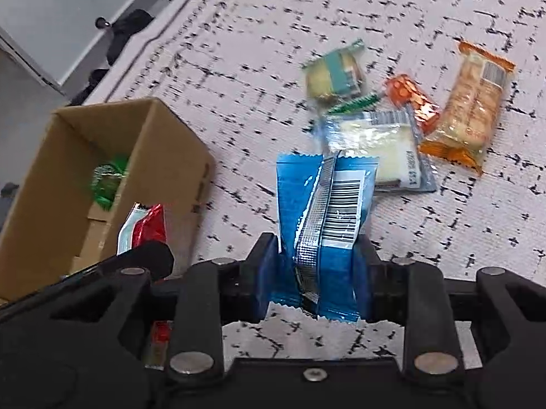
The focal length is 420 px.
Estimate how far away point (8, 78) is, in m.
1.615
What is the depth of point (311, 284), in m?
0.131
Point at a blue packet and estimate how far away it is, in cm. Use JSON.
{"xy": [326, 194], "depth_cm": 14.3}
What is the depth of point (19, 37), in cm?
107.9
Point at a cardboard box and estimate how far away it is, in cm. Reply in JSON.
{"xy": [56, 232], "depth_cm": 35.2}
